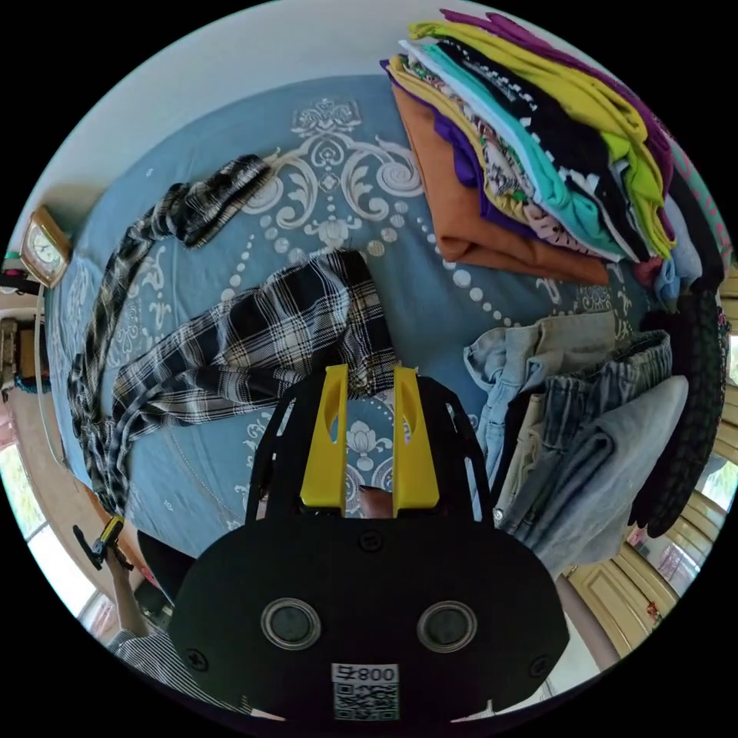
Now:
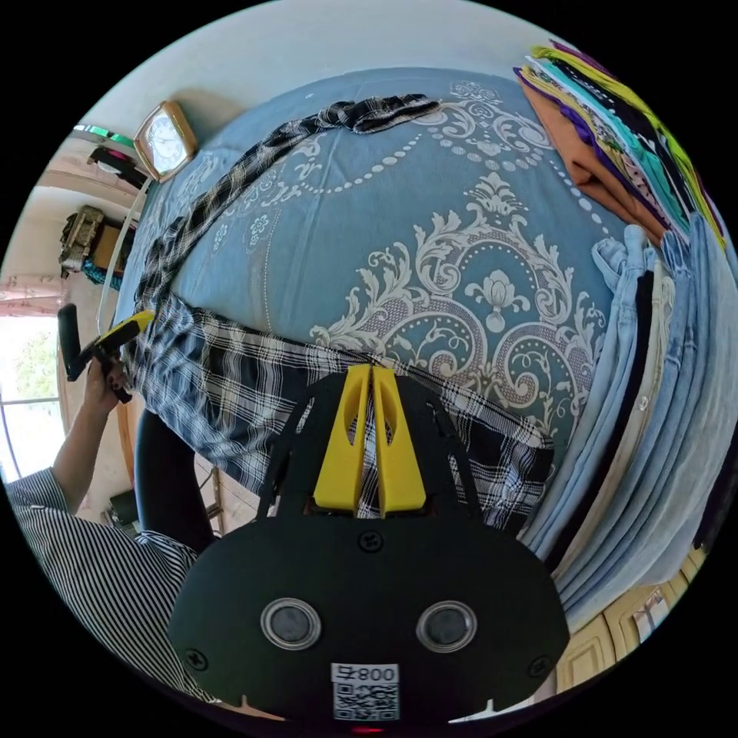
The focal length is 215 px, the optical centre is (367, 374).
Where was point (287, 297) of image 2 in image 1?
[203, 462]
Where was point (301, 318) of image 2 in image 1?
[222, 476]
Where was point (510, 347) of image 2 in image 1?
[382, 477]
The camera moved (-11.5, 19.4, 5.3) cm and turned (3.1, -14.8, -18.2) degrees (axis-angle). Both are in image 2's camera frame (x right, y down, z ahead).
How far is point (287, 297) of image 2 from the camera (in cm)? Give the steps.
In image 1: (203, 462)
Lens distortion: too large to triangulate
Depth by eye: about 28.6 cm
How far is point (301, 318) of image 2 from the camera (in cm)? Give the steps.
In image 1: (222, 476)
Lens distortion: too large to triangulate
Depth by eye: about 27.9 cm
